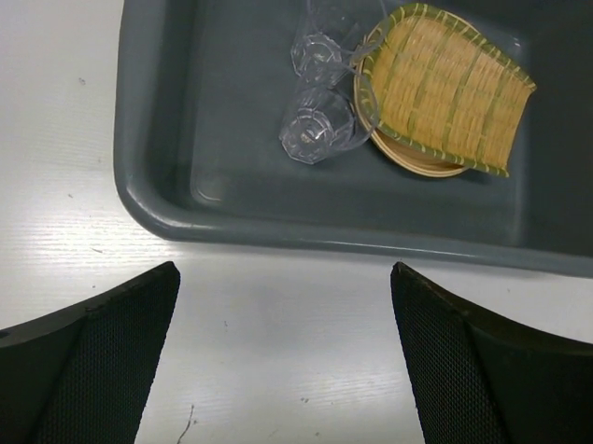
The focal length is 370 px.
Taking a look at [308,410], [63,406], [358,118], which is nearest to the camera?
[63,406]

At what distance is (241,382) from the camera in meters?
0.378

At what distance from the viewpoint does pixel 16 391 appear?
63 millimetres

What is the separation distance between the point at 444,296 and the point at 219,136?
1.093 ft

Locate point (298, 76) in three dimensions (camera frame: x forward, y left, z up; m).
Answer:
(0.424, -0.002, 0.167)

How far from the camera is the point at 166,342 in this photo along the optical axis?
362mm

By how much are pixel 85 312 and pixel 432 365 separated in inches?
3.65

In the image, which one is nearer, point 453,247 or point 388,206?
point 453,247

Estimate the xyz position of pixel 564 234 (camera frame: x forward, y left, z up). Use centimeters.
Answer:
(44.0, -32.6, -1.5)

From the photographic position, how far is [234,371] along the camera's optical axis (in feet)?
1.237

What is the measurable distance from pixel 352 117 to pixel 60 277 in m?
0.351

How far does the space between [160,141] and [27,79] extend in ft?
0.611

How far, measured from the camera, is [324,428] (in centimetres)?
39.8

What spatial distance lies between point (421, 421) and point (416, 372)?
0.014 meters

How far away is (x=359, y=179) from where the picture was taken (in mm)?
433

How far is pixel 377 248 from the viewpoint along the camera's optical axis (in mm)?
277

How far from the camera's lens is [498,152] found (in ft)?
1.438

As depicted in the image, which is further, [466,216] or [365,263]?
[466,216]

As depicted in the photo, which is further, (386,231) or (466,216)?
(466,216)

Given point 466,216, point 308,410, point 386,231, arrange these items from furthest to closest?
point 466,216, point 308,410, point 386,231

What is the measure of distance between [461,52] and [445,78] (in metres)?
0.037

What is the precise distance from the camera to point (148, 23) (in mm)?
242

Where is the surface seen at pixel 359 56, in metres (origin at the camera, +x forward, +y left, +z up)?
(0.405, -0.069, 0.183)
